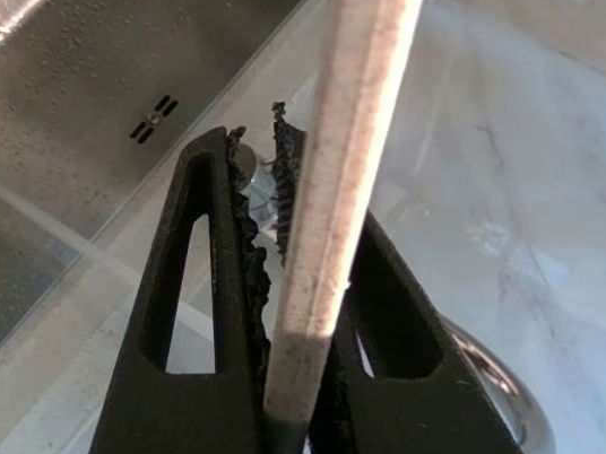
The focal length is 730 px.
How much distance separates the camera from point (592,303) (millimetres)?
645
How much distance separates the camera from the sink at (97,53) (millimetres)?
609
How much distance separates the camera from point (491,120) (millimetres)?
710
How much distance separates the camera from point (83,293) (millimetres)?
556
How much distance separates the camera from point (287,0) (millimetres)?
642
